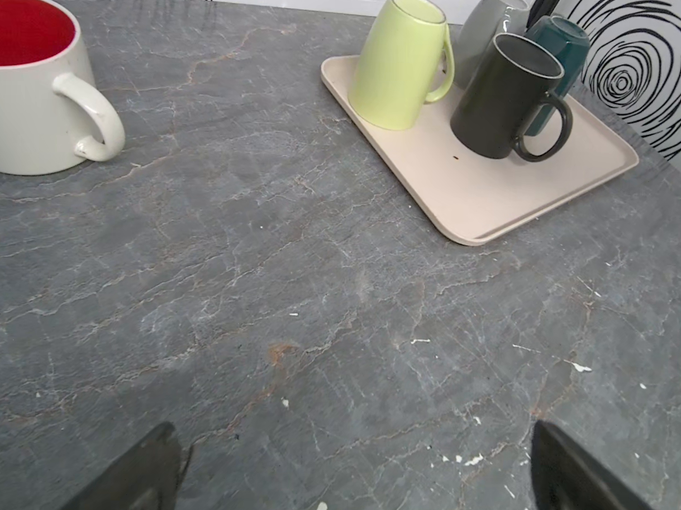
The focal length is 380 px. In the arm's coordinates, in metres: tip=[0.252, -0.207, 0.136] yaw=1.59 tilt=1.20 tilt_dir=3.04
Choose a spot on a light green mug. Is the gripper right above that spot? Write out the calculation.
Light green mug: at (407, 43)
Going straight down, the gripper lands at: (283, 503)
Offset right in the image ≈ 0.062 m
Offset up in the image ≈ 0.321 m
Image right, in the arm's axes = (cos(yaw), sin(yaw)) = (cos(1.59), sin(1.59)) = (-0.019, 1.000)
Image up, in the arm's axes = (-sin(yaw), cos(yaw)) = (-1.000, -0.019)
Move = offset right × image right + offset up × image up = 0.062 × (-0.019, 1.000) + 0.321 × (-1.000, -0.019) = (-0.322, 0.056) m
Target = tip + move = (0.252, -0.207) + (-0.322, 0.056) = (-0.070, -0.151) m
Distance to move = √((-0.322)² + 0.056²) = 0.327 m
Lined up (within 0.02 m)? 0.327 ≥ 0.02, so no
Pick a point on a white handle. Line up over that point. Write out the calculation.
White handle: at (68, 85)
Going straight down, the gripper lands at: (283, 503)
Offset right in the image ≈ -0.162 m
Offset up in the image ≈ 0.184 m
Image right, in the arm's axes = (cos(yaw), sin(yaw)) = (cos(1.59), sin(1.59)) = (-0.019, 1.000)
Image up, in the arm's axes = (-sin(yaw), cos(yaw)) = (-1.000, -0.019)
Move = offset right × image right + offset up × image up = -0.162 × (-0.019, 1.000) + 0.184 × (-1.000, -0.019) = (-0.181, -0.165) m
Target = tip + move = (0.252, -0.207) + (-0.181, -0.165) = (0.071, -0.372) m
Distance to move = √((-0.181)² + (-0.165)²) = 0.245 m
Lined up to begin with (within 0.02 m)? 0.245 ≥ 0.02, so no
